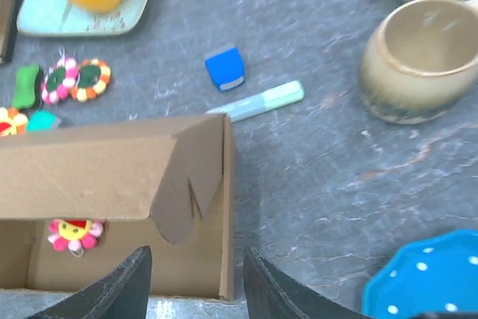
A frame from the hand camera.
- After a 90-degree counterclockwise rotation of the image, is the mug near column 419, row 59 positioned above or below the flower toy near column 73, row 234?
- above
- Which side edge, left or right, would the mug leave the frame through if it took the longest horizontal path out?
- left
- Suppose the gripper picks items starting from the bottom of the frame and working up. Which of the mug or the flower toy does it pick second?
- the mug
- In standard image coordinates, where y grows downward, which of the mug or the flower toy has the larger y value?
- the flower toy
